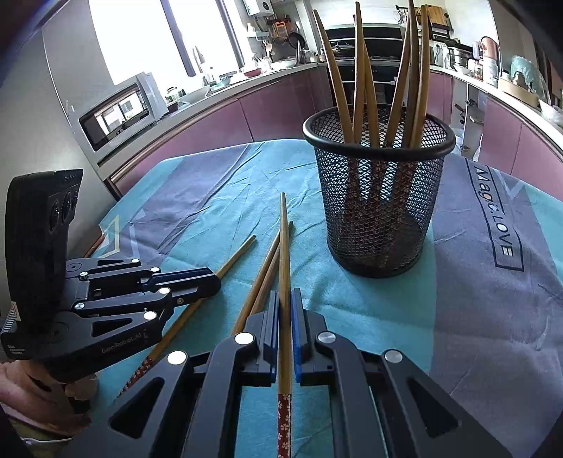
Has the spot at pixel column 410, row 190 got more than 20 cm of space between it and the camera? No.
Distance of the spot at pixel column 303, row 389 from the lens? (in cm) Close to 10.6 cm.
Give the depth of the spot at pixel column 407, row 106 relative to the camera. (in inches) It's about 4.1 in away.
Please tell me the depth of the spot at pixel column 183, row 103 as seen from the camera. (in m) 0.880 m, roughly.
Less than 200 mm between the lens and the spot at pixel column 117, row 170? No.
